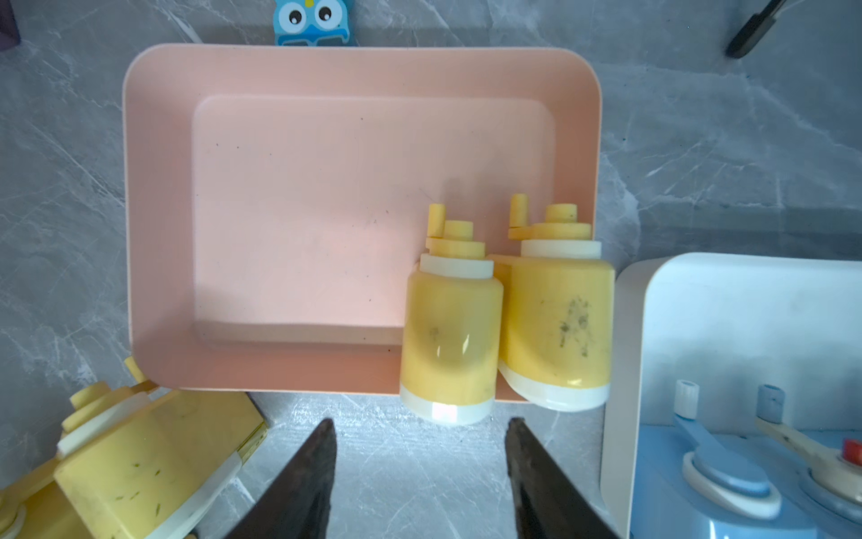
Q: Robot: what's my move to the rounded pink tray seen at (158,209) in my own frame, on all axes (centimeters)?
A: 17.0 cm to the left, 3.0 cm up, 12.3 cm forward
